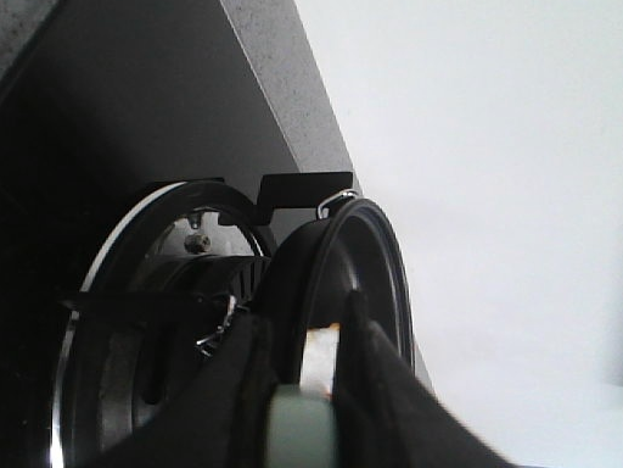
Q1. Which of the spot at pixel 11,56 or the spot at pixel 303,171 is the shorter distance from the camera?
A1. The spot at pixel 11,56

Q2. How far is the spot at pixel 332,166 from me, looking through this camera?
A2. 49.2 cm

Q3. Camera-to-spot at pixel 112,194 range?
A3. 22.9 cm

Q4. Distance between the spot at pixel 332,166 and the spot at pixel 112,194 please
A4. 28.2 cm

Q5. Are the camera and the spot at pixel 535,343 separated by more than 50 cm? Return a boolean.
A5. True

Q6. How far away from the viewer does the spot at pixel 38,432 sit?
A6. 19.2 cm

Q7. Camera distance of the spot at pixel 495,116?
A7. 46.3 cm

